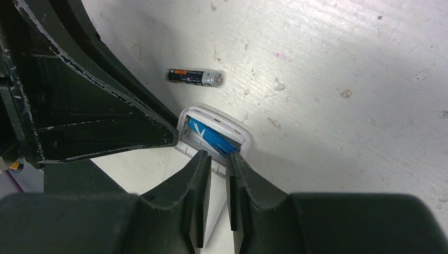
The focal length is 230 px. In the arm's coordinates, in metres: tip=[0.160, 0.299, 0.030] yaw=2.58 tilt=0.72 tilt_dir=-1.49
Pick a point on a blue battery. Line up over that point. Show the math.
Blue battery: at (209, 134)
Where the gripper would land: (224, 149)
Offset right in the image ≈ -0.011 m
Offset up in the image ≈ 0.008 m
Image right, in the arm's axes = (cos(yaw), sin(yaw)) = (cos(2.58), sin(2.58)) = (-0.846, 0.533)
Image up, in the arm's axes = (-sin(yaw), cos(yaw)) = (-0.533, -0.846)
Move = offset right × image right + offset up × image up = -0.011 × (-0.846, 0.533) + 0.008 × (-0.533, -0.846) = (0.005, -0.013) m
New position = tip + move = (0.160, 0.299) + (0.005, -0.013) = (0.165, 0.286) m
Distance to move = √(0.005² + (-0.013)²) = 0.014 m
Lined up to begin with (within 0.02 m)? 0.014 < 0.02, so yes
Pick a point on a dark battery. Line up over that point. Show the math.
Dark battery: at (204, 79)
Where the gripper would land: (224, 149)
Offset right in the image ≈ -0.016 m
Offset up in the image ≈ 0.046 m
Image right, in the arm's axes = (cos(yaw), sin(yaw)) = (cos(2.58), sin(2.58)) = (-0.846, 0.533)
Image up, in the arm's axes = (-sin(yaw), cos(yaw)) = (-0.533, -0.846)
Move = offset right × image right + offset up × image up = -0.016 × (-0.846, 0.533) + 0.046 × (-0.533, -0.846) = (-0.011, -0.047) m
New position = tip + move = (0.160, 0.299) + (-0.011, -0.047) = (0.149, 0.252) m
Distance to move = √((-0.011)² + (-0.047)²) = 0.048 m
Lined up to begin with (within 0.02 m)? 0.048 ≥ 0.02, so no
